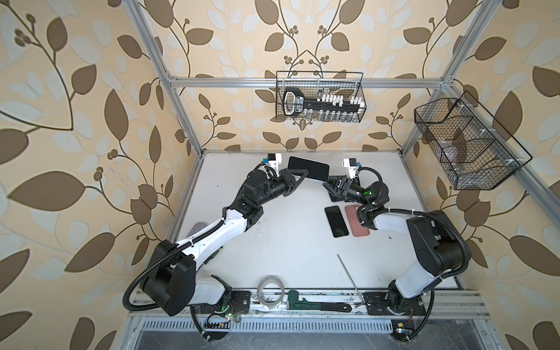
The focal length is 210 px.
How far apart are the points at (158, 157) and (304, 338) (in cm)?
87.3
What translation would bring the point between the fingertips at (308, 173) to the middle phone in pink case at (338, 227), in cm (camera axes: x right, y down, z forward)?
14.9, 23.7, 20.3
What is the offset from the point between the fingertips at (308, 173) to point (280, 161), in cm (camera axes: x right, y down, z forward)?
-9.4, -3.9, -1.1
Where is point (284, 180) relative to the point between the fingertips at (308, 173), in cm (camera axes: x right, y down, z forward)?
-8.0, 2.3, -6.7
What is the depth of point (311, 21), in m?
0.774
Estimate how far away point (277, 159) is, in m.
0.713
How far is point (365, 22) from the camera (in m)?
0.774
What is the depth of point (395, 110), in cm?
105.8
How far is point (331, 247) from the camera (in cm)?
89.5
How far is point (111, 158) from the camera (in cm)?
66.3
